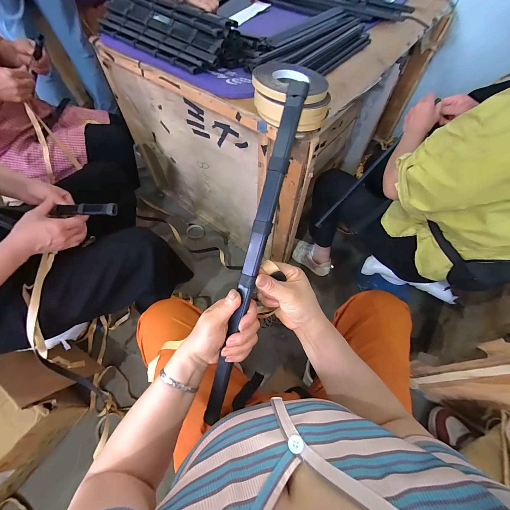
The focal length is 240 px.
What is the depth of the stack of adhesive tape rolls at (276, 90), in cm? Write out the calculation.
Opposite edges: (253, 98), (330, 98)
Physical size ≈ 17.0 cm
Size in pixels = 330 - 253 = 77 px
Distance = focal length * physical size / size in pixels = 240 * 17.0 / 77 = 53.0 cm
